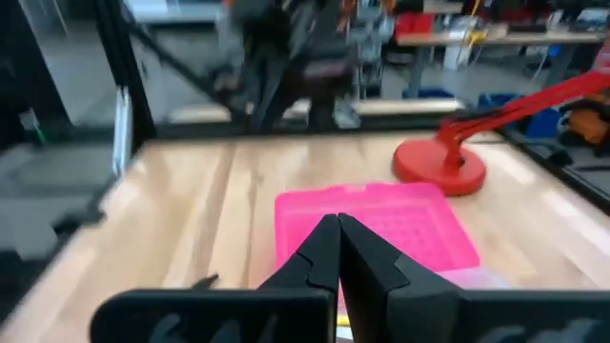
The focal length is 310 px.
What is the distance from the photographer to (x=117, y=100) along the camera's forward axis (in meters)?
0.543

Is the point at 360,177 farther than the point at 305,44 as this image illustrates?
Yes

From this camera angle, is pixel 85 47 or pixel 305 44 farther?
pixel 85 47

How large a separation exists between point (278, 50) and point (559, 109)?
2.943 metres

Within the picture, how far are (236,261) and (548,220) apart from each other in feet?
1.339

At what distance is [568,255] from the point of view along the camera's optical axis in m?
0.358

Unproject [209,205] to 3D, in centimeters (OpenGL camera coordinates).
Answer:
(-14.0, -4.6, -44.5)

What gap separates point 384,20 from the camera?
1.952m

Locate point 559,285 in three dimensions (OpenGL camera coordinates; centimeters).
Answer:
(26.9, -11.9, -32.4)

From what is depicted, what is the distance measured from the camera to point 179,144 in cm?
60.5

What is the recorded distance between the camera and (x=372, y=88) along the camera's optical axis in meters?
2.189

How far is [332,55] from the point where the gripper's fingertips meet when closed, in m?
0.272

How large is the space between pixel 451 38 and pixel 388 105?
1652 mm

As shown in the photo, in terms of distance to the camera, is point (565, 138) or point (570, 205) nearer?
point (570, 205)

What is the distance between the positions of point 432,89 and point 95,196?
310.9 cm

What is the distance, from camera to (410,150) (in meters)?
0.522

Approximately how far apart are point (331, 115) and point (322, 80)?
27.7 cm

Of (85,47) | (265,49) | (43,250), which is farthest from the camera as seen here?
(85,47)

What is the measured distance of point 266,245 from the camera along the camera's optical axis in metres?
0.377

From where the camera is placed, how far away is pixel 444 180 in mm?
450

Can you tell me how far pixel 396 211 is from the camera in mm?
406

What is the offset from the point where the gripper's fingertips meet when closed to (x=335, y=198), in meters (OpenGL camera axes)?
(0.027, -0.014, -0.290)

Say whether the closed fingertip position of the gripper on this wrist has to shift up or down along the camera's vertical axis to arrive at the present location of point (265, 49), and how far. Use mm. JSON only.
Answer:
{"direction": "up", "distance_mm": 153}

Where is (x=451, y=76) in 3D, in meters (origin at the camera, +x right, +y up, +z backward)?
(1.588, 1.062, -3.369)

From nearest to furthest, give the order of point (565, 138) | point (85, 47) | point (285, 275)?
point (285, 275), point (565, 138), point (85, 47)

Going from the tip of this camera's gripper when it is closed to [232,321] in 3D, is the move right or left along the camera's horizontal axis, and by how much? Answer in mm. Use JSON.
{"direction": "left", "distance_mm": 19}

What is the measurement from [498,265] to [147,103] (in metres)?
0.620
